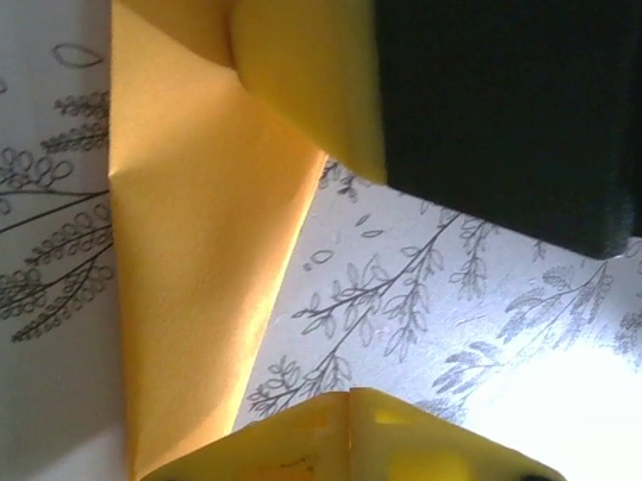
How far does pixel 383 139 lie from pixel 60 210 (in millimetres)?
54

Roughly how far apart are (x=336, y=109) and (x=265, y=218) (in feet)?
0.123

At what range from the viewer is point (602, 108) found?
0.062m

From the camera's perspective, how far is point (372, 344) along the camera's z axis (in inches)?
5.23

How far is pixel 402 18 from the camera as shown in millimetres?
65

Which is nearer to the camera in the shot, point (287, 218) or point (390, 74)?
point (390, 74)

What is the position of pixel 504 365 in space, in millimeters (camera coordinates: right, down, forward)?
(55, 38, 164)

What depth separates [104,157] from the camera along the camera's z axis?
9.1cm

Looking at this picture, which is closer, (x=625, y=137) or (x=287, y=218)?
(x=625, y=137)

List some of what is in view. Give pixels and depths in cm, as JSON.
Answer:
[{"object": "black block", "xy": [546, 51], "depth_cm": 6.1}]

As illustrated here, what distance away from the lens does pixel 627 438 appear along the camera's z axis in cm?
22.1

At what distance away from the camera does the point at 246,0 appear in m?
0.085

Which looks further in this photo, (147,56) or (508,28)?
(147,56)

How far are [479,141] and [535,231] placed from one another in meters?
0.015

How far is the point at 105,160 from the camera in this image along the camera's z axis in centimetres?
9.2

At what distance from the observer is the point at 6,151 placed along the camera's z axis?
84 mm

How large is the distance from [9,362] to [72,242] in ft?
0.071

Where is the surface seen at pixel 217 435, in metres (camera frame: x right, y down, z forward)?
(-0.021, 0.039, 0.112)
